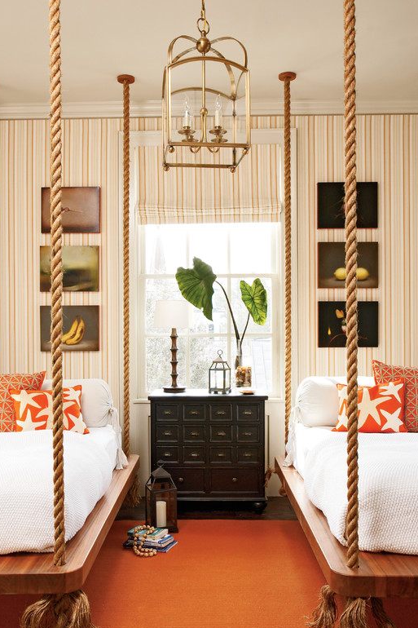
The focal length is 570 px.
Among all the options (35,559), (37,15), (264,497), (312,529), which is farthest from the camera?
(264,497)

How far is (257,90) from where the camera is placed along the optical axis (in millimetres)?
4361

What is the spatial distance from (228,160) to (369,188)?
1117 mm

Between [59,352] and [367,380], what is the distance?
254 cm

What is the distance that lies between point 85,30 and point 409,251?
275 cm

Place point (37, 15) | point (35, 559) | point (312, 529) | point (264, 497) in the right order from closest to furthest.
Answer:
point (35, 559) < point (312, 529) < point (37, 15) < point (264, 497)

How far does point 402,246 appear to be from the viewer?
14.5 ft

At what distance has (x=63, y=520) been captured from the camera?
7.07ft

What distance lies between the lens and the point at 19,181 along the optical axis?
4.50 m

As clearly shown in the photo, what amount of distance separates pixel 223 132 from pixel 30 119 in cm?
264

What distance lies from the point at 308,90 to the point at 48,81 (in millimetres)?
1904

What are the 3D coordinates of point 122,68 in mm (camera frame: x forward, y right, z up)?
(3936, -590, 1675)

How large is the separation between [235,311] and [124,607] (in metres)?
2.48

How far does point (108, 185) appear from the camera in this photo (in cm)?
449

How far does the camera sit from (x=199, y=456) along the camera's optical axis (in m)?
3.94

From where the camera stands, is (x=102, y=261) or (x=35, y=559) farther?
(x=102, y=261)

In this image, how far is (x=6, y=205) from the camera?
449 centimetres

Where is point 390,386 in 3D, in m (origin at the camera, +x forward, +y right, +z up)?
(3.58, 1.16, -0.46)

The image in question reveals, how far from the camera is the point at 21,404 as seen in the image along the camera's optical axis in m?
3.55

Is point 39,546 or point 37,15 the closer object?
point 39,546

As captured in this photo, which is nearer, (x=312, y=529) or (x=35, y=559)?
(x=35, y=559)

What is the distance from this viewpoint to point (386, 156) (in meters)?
4.46

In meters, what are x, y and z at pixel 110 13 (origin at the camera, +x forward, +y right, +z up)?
(3.27, -0.56, 1.70)
